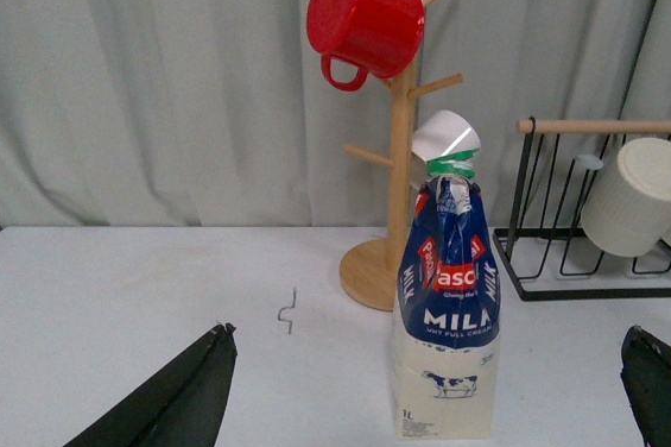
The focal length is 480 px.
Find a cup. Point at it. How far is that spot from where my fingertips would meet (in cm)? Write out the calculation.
Where the fingertips would meet: at (418, 330), depth ≈ 10.2 cm
Cup: at (365, 23), depth ≈ 34.4 cm
Forward = object depth - fingertip depth = 34.4 - 10.2 = 24.2 cm
Right of the fingertips ≈ -1.7 cm
Down from the fingertips ≈ -17.2 cm
Straight-line distance = √(forward² + right² + down²) = √(24.2² + (-1.7)² + (-17.2)²) = 29.7 cm
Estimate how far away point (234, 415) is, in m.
0.383
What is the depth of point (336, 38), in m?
0.349
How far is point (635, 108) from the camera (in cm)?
53.7
